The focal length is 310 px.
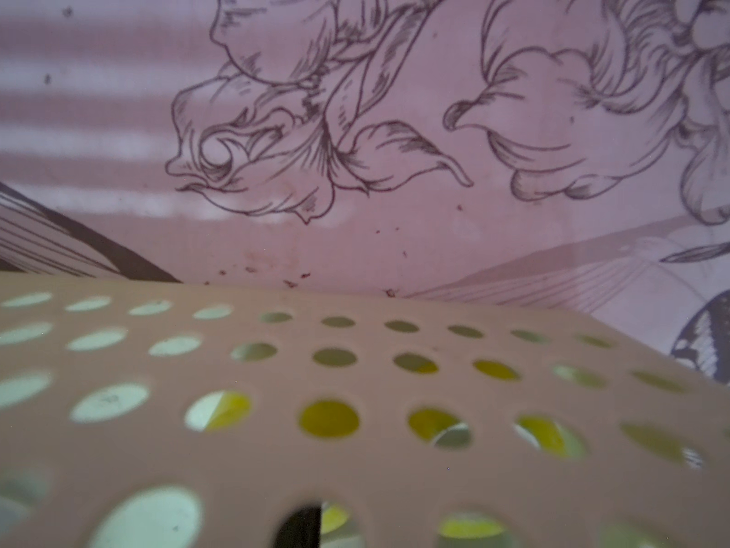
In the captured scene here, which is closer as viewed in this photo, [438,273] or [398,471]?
[398,471]

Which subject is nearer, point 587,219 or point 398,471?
point 398,471

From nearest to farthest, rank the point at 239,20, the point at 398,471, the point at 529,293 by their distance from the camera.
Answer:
1. the point at 398,471
2. the point at 239,20
3. the point at 529,293

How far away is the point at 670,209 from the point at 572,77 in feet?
0.148

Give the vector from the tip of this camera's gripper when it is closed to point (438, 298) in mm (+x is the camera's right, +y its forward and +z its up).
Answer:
(28, 0, 42)

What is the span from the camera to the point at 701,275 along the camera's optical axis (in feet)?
0.319

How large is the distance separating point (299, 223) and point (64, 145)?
0.225 feet

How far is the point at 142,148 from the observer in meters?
0.081

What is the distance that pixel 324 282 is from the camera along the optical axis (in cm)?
9.3

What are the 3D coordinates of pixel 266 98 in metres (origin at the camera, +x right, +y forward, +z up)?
(-0.026, 0.079, 0.043)

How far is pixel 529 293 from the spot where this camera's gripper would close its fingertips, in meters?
0.071

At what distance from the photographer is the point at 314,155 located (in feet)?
0.274

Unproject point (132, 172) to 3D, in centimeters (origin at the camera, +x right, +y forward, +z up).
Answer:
(-6.6, 8.3, 2.7)

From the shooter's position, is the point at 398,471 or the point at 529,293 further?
the point at 529,293

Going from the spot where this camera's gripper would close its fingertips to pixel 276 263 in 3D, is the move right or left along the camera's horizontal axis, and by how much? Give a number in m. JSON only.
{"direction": "left", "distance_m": 0.021}

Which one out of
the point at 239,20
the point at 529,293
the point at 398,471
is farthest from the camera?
the point at 529,293

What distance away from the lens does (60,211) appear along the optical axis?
0.084m

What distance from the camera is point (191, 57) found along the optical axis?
76 mm

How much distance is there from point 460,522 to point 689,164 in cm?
10.5

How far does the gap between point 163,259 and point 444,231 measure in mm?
84

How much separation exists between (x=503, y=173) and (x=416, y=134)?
0.026 metres

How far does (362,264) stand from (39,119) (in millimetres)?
97

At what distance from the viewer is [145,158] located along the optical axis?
0.082m

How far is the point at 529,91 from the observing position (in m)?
0.082

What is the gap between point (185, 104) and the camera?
7.9cm

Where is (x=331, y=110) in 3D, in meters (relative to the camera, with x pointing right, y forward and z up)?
(-0.009, 0.081, 0.040)
